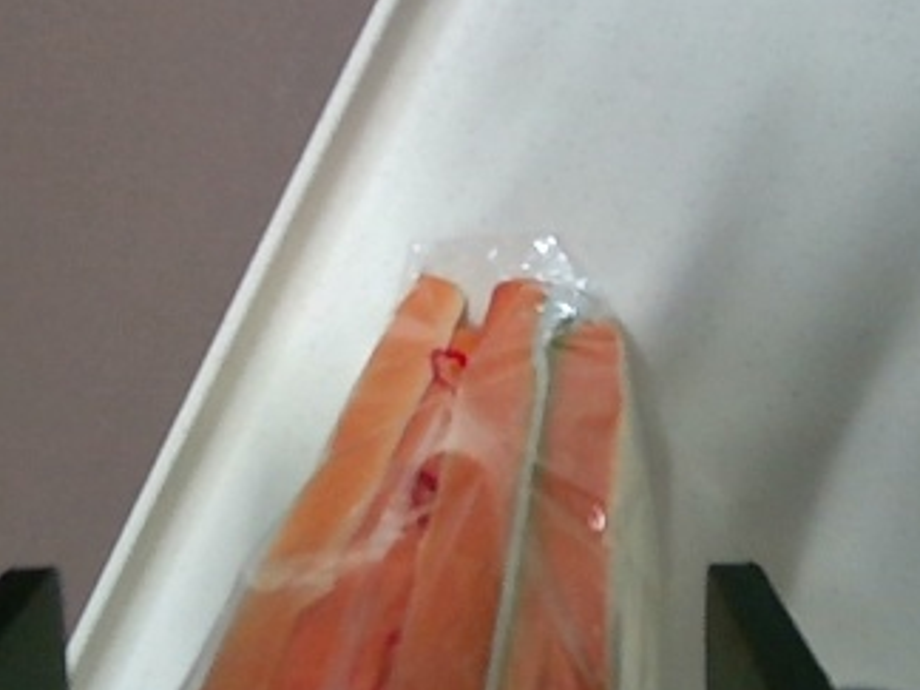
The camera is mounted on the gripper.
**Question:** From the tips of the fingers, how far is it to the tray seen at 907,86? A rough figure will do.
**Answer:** 11cm, roughly.

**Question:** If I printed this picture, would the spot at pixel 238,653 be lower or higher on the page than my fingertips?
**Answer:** The spot at pixel 238,653 is lower in the picture.

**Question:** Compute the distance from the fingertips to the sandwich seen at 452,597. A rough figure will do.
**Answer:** About 2cm.

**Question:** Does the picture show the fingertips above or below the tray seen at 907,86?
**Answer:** In the picture, the fingertips are below the tray seen at 907,86.

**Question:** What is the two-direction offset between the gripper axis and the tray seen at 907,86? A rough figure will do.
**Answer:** Shift 8cm to the right and 7cm up.

